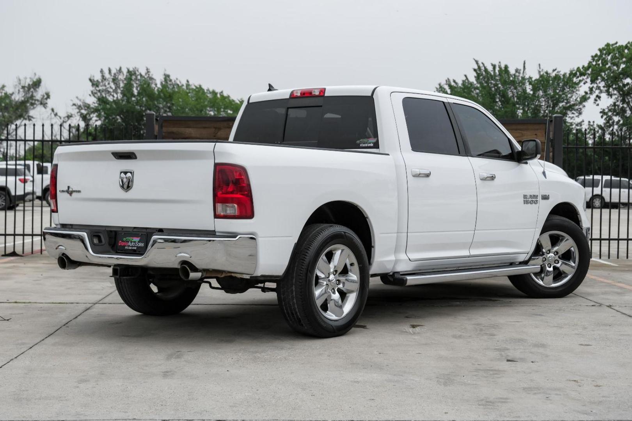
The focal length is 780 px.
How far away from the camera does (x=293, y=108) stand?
7383 millimetres

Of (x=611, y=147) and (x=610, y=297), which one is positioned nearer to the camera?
(x=610, y=297)

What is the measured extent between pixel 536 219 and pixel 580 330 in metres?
1.80

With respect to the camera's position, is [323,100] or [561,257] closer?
[323,100]

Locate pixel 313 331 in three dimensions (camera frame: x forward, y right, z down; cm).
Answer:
(595, -2, 92)

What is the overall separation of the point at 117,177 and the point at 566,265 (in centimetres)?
497

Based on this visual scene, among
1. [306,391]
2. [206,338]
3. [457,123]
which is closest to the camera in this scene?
[306,391]

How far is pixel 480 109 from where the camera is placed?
7785 millimetres

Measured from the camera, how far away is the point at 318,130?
7148 mm

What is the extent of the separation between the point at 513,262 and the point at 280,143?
9.02 feet

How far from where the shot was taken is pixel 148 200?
224 inches

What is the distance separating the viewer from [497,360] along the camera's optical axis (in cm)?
538

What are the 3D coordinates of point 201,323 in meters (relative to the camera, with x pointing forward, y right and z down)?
(6.88, -1.01, 1.00)

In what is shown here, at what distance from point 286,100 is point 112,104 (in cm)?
7533

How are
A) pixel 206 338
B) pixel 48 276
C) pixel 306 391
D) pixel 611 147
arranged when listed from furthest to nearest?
pixel 611 147
pixel 48 276
pixel 206 338
pixel 306 391

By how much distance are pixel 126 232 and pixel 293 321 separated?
142 centimetres

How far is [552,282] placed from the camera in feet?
27.6

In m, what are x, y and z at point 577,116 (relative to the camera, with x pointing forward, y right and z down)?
(60.25, 20.21, -7.28)

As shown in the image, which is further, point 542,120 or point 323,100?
point 542,120

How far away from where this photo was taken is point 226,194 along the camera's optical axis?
537 cm

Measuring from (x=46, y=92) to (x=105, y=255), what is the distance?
79.0m

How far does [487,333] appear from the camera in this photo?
6348mm

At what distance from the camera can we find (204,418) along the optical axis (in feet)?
13.2
